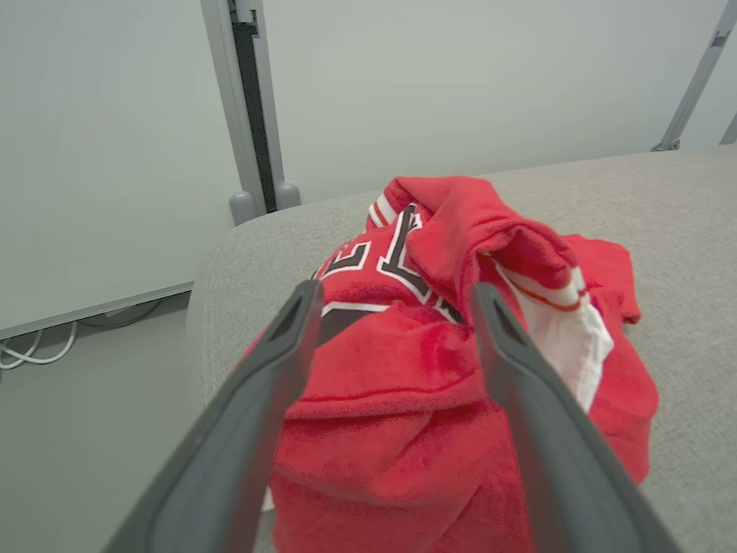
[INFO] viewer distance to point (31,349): 70.4cm
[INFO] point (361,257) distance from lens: 17.2cm
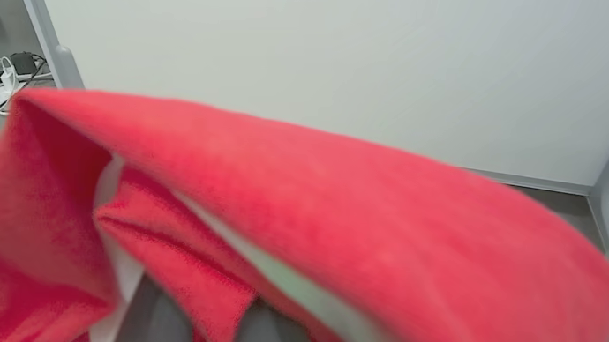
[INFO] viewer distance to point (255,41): 70.6cm
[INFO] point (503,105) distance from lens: 69.2cm
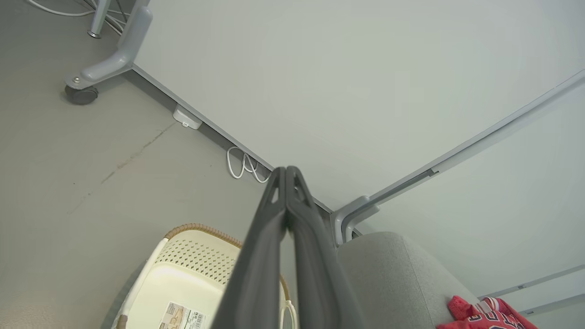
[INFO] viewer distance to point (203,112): 74.7cm
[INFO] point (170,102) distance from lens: 79.0cm
